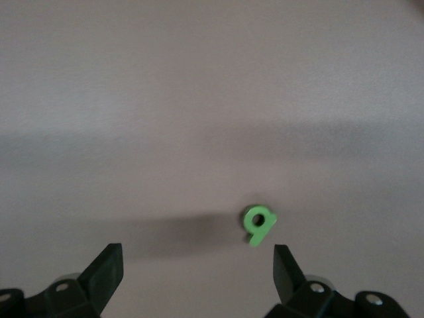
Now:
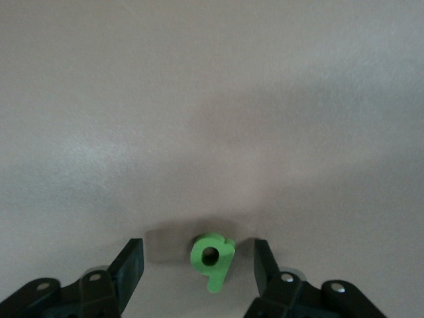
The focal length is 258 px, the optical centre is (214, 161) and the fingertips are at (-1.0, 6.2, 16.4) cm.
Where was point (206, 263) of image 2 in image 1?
[254, 224]
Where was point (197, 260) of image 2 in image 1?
[249, 221]
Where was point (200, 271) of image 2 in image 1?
[248, 229]
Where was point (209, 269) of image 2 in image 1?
[254, 228]
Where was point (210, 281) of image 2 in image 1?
[253, 237]
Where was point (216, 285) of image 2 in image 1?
[257, 241]
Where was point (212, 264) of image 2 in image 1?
[258, 226]
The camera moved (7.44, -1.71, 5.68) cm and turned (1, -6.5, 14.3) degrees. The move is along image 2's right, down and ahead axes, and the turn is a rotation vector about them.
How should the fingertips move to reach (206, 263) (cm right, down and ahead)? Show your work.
Same point in image 1: (254, 224)
Lens distortion: small
Without the rotation = (254, 224) rotated by (-1, 6.5, -14.3) degrees = (300, 215)
Shift in x = 300 − 206 = 94 px
Pixels from centre = 300 − 214 = 86 px
Depth = (focal length × move right − pixels from centre × move ahead) ÷ shift = (258 × 7.44 − 86 × 5.68) ÷ 94 = (1919.52 − 488.48) ÷ 94 = 1431.04 ÷ 94 = 15.2 cm
Right of the camera = (x − centre x) × depth ÷ focal length = (206 − 214) × 15.2 ÷ 258 = -0.5 cm
Down from the camera = (y − centre y) × depth ÷ focal length = (263 − 161) × 15.2 ÷ 258 = 6.0 cm
From the fingertips = (right, down, depth) − fingertips = (-0.5, 6.0, 15.2) − (-1.0, 6.2, 16.4) = (0.5, -0.2, -1.2) cm
Between the fingers? yes
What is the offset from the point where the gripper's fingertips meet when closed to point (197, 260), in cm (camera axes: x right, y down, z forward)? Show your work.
Same point in image 1: (249, 221)
Lens distortion: small
Without the rotation = (249, 221) rotated by (-1, 6.5, -14.3) degrees = (294, 213)
Shift in x = 294 − 197 = 97 px
Pixels from centre = 294 − 214 = 80 px
Depth = (focal length × move right − pixels from centre × move ahead) ÷ shift = (258 × 7.44 − 80 × 5.68) ÷ 97 = (1919.52 − 454.4) ÷ 97 = 1465.12 ÷ 97 = 15.1 cm
Right of the camera = (x − centre x) × depth ÷ focal length = (197 − 214) × 15.1 ÷ 258 = -1.0 cm
Down from the camera = (y − centre y) × depth ÷ focal length = (260 − 161) × 15.1 ÷ 258 = 5.8 cm
From the fingertips = (right, down, depth) − fingertips = (-1.0, 5.8, 15.1) − (-1.0, 6.2, 16.4) = (0.0, -0.4, -1.3) cm
Between the fingers? yes
